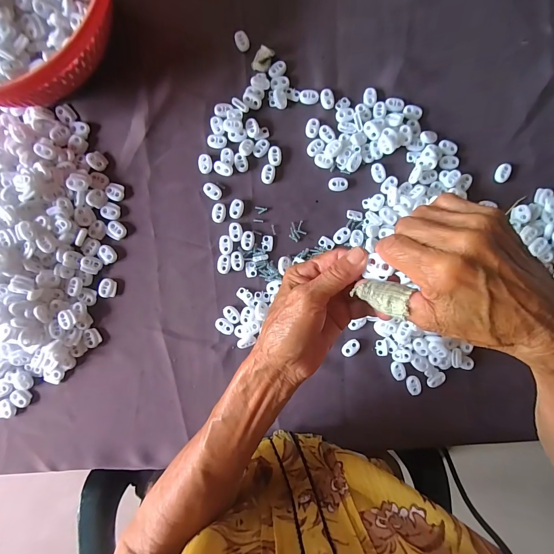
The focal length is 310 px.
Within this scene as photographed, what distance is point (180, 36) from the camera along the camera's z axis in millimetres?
382

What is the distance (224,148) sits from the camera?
0.377m

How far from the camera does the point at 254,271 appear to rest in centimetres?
37.3

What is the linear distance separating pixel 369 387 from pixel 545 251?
0.258 meters

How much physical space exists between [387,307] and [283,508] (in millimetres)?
226

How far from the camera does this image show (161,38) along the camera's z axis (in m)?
0.378

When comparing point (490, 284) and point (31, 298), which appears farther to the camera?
point (31, 298)

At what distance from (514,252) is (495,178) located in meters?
0.259

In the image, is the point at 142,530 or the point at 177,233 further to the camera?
the point at 177,233

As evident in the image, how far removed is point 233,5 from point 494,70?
32.1 cm

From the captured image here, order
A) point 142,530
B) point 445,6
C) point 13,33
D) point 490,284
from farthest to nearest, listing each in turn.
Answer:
point 445,6 > point 13,33 > point 142,530 > point 490,284

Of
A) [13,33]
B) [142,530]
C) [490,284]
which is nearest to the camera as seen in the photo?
[490,284]

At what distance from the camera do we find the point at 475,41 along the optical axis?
15.19 inches

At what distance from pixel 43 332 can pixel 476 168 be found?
535 millimetres

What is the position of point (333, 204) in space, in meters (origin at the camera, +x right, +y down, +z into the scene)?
(0.068, -0.086, 0.378)

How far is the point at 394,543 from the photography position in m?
0.232

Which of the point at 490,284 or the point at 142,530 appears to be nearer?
the point at 490,284

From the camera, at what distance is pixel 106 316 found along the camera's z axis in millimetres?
373

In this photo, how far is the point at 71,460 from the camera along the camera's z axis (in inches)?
14.08

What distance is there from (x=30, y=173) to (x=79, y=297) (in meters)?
0.141

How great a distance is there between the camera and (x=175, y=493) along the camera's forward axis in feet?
0.828

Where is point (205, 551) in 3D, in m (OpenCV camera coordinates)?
(-0.054, 0.205, 0.228)

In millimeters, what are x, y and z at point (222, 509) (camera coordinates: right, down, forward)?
(-48, 210, 276)
